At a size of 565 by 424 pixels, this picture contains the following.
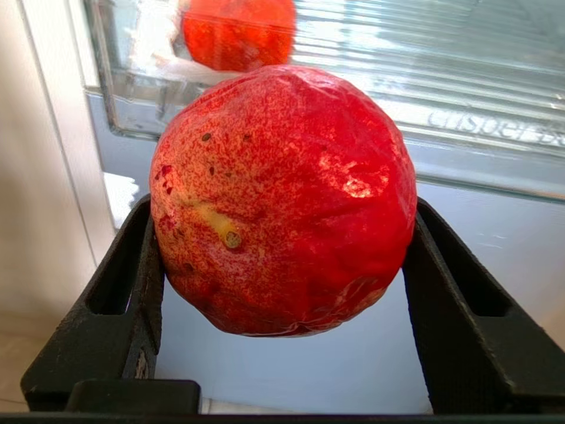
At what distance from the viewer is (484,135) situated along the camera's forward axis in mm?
412

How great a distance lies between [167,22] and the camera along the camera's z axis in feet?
1.203

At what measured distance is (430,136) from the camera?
41.8 cm

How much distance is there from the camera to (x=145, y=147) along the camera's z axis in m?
0.380

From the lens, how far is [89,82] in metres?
0.425

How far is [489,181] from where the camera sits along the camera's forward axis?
0.405 meters

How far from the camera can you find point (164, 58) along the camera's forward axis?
388 mm

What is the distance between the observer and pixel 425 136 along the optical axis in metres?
0.418
